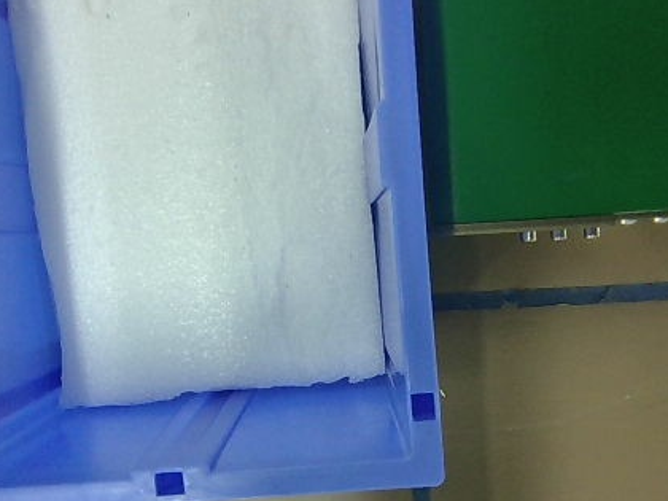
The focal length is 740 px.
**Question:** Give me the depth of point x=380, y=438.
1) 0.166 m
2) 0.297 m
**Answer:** 2) 0.297 m

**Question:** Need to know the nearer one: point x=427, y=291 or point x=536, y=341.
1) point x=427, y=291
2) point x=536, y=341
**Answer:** 1) point x=427, y=291

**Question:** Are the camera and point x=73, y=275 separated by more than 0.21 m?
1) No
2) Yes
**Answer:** 2) Yes

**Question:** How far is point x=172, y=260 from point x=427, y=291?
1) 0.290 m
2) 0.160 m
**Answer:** 2) 0.160 m

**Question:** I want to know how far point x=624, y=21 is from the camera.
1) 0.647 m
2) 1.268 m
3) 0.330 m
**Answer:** 3) 0.330 m

